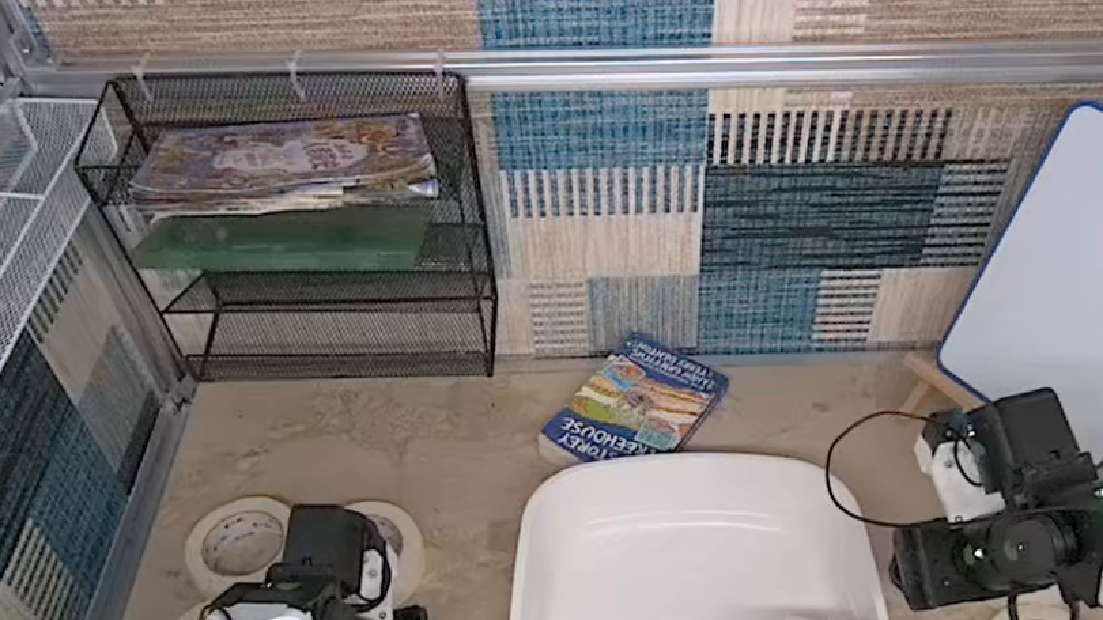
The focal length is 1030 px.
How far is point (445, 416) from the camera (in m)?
1.193
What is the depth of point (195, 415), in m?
1.205
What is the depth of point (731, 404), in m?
1.206
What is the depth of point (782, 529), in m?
1.063
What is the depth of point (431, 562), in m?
1.061
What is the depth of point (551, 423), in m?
1.140
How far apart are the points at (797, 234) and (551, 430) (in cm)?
35.2
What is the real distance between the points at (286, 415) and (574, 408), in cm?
33.6
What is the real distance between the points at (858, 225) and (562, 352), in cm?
38.1
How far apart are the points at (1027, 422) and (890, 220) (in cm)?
52.0
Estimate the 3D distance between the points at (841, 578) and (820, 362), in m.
0.350
